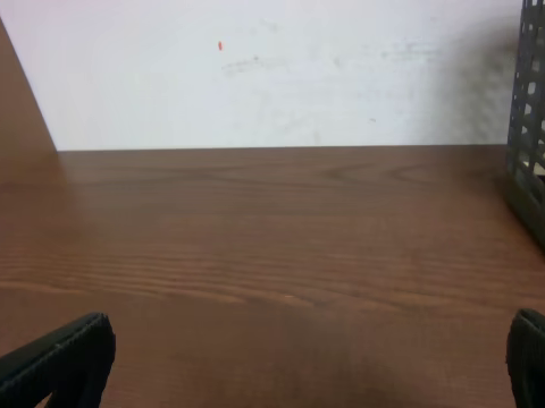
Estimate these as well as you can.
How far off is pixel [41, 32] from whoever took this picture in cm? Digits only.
61.1
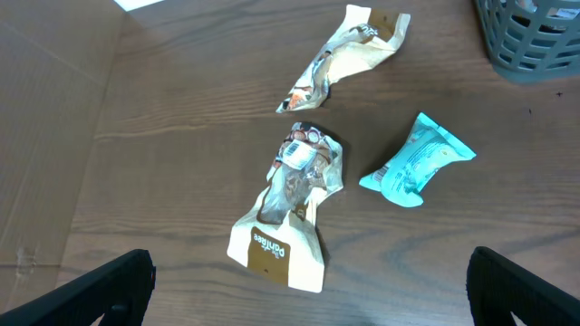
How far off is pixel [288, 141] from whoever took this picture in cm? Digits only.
43.6
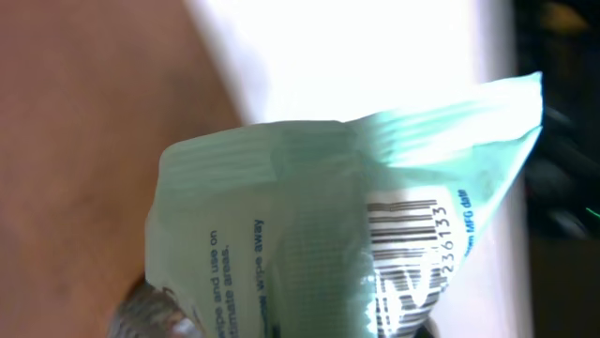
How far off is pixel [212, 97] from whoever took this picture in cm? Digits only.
50.1
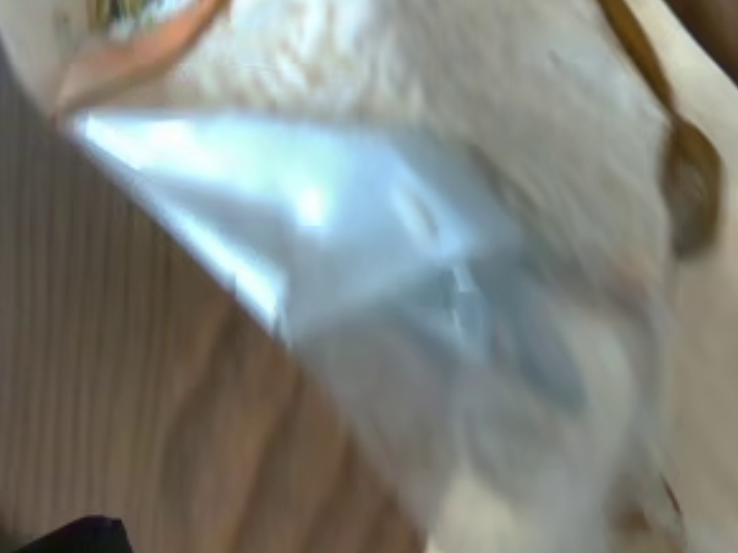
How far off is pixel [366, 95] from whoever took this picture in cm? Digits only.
8.5
